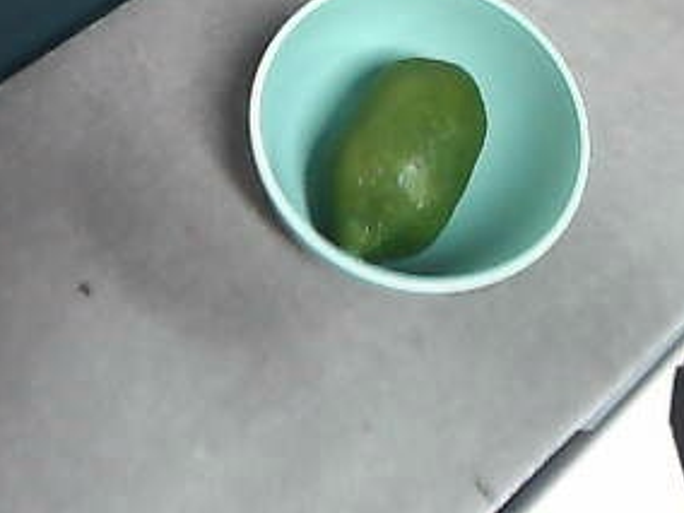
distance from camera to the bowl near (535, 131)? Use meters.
The bowl near (535, 131) sits about 0.403 m away.
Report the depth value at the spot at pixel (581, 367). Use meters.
The depth is 0.421 m.
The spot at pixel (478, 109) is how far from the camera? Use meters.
It's roughly 0.398 m from the lens.
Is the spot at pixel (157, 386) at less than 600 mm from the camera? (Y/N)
Y.
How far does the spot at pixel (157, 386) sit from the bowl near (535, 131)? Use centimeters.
Straight line: 16.5 cm.
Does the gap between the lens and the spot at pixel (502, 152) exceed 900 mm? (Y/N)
N.
